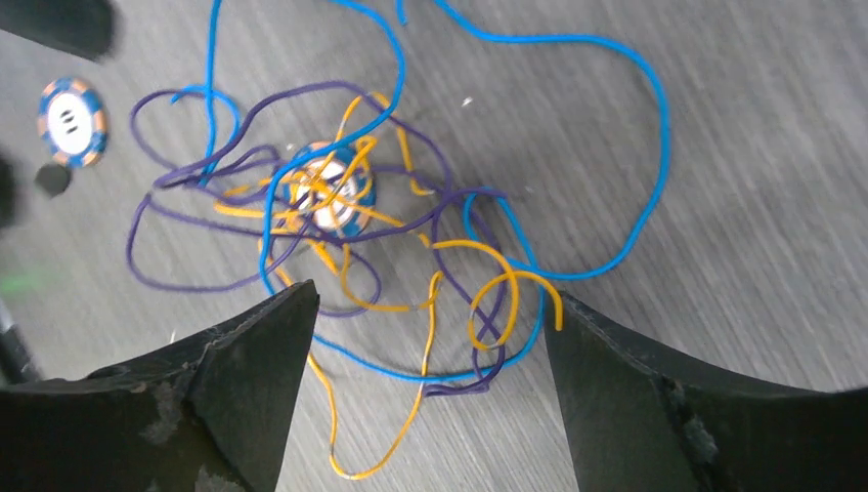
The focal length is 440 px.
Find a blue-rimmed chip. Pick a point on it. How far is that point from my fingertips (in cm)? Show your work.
Where the fingertips would meet: at (427, 297), depth ≈ 14.9 cm
Blue-rimmed chip: at (71, 122), depth ≈ 20.6 cm
Ahead = object depth − fingertip depth = 20.6 − 14.9 = 5.7 cm
Right of the fingertips ≈ -16.9 cm
Down from the fingertips ≈ -7.5 cm
Straight-line distance = √(ahead² + right² + down²) = √(5.7² + (-16.9)² + (-7.5)²) = 19.3 cm
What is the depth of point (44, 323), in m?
0.244
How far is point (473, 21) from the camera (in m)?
0.145
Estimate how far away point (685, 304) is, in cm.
14.2
